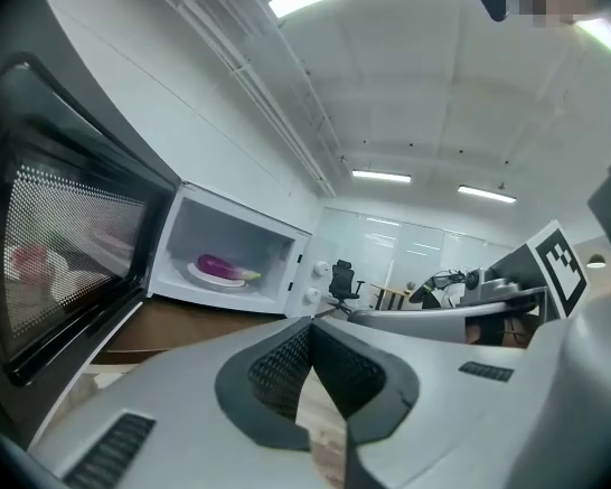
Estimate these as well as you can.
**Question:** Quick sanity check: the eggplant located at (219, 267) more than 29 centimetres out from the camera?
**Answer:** yes

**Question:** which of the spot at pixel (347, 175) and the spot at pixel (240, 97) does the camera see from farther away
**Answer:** spot at pixel (347, 175)

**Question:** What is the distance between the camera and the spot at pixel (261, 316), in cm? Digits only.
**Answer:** 42

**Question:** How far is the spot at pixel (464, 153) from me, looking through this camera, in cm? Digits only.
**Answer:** 242

